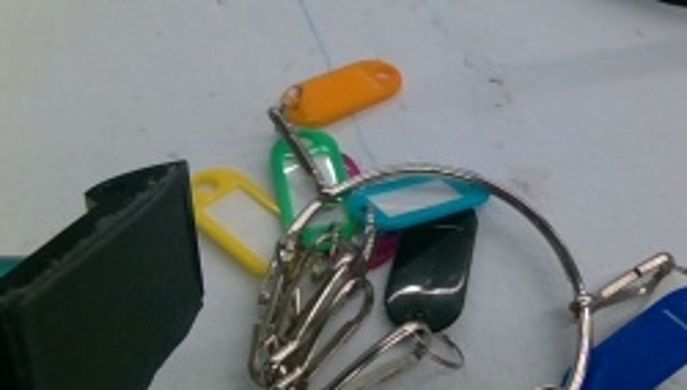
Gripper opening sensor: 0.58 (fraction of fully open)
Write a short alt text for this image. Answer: Colourful plastic key tags clipped to a large metal ring on a pale surface.
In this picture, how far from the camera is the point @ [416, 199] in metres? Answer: Approx. 0.178 meters.
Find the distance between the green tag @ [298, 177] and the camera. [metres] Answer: Approx. 0.186 meters.
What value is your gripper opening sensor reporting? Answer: 0.58 of fully open
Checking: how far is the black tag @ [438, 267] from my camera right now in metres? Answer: Approx. 0.165 meters.
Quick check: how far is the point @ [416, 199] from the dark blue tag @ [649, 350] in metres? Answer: Approx. 0.075 meters.
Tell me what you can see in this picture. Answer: A metal ring holding several colourful plastic key tags on metal clips lies on a pale surface, with a dark gripper finger at the left edge.
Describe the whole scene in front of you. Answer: A large metal ring rests on a pale, slightly marked surface, with plastic key tags attached by metal clips. The tags come in orange, green, yellow, blue, black and a purplish pink, and many of the clips are bunched together near the bottom. A dark gripper finger reaches in from the left.
